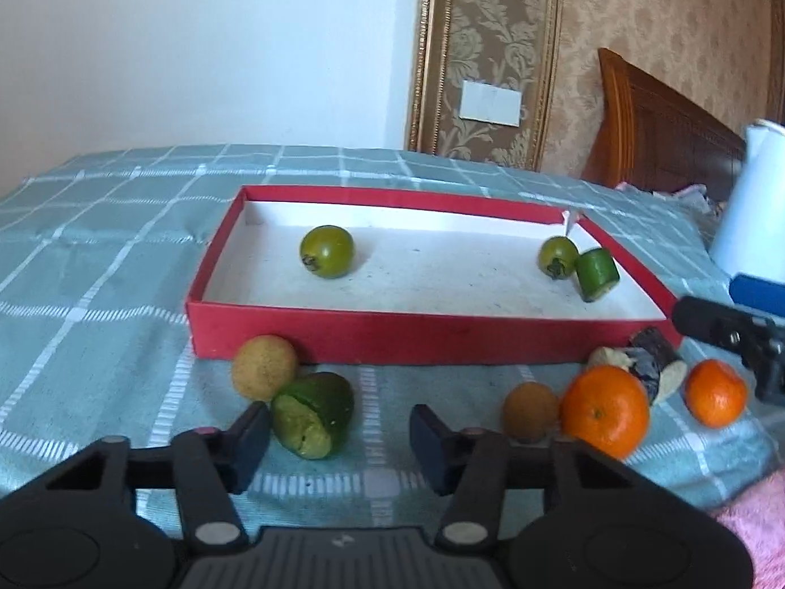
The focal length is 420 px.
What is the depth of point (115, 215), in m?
0.356
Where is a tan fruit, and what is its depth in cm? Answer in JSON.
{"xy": [264, 367], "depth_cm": 17.2}
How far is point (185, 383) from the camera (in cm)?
18.7
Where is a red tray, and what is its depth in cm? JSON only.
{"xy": [387, 328], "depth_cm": 19.3}
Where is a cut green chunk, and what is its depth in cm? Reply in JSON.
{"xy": [313, 422], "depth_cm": 14.8}
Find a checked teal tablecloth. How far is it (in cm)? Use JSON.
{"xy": [41, 290], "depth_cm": 24.2}
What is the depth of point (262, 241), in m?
0.318
